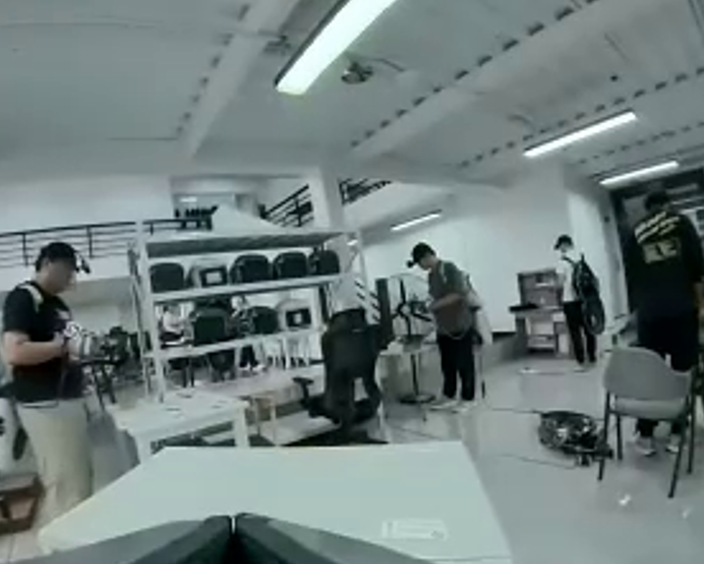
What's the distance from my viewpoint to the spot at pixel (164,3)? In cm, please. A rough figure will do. 169 cm
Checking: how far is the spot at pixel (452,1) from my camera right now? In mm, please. 2281 mm
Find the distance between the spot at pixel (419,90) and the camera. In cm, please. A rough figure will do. 342 cm
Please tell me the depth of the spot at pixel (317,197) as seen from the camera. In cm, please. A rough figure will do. 412 cm
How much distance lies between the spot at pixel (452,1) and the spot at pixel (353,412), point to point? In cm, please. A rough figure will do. 279 cm
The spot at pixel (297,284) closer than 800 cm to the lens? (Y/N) Y
